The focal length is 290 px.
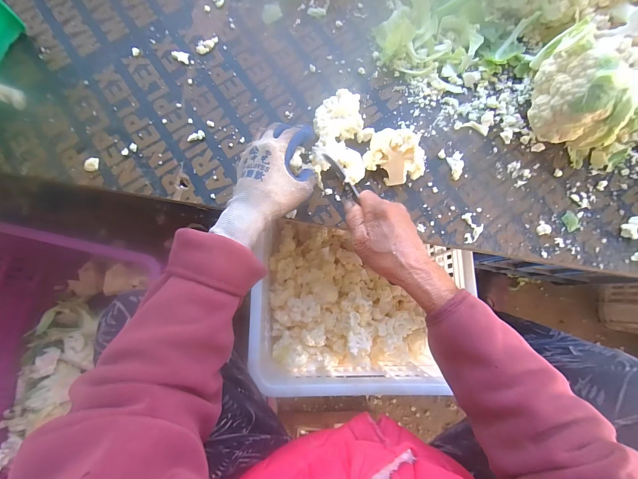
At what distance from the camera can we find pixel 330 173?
15.90 inches

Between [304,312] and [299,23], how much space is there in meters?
0.47

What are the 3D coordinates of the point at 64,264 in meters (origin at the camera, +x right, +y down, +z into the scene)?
(-0.565, 0.057, 0.655)

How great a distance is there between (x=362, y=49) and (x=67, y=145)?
439 millimetres

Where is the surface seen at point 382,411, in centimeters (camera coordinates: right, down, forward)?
(14.8, 39.9, 68.3)

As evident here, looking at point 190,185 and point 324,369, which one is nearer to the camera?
point 190,185

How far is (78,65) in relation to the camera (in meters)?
0.42

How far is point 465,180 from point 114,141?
489 millimetres

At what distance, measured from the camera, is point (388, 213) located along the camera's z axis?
0.978 feet

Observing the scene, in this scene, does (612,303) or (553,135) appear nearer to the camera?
(553,135)

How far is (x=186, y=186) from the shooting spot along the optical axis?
1.312ft

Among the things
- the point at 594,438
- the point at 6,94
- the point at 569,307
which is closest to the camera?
the point at 594,438

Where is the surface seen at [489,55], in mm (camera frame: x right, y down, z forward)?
(252, -271, 434)

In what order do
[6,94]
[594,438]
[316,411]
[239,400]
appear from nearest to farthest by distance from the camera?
[594,438]
[239,400]
[6,94]
[316,411]

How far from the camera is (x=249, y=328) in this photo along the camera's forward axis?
1.426 ft

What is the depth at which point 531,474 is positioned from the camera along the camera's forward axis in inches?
8.73

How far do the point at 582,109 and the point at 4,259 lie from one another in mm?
905

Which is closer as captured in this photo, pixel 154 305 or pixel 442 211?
pixel 154 305

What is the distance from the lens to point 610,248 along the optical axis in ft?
1.32

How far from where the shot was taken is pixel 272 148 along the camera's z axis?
0.31 m

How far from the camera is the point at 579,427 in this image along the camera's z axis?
223mm

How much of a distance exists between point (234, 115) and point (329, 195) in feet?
0.58

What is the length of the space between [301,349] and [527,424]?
346 millimetres
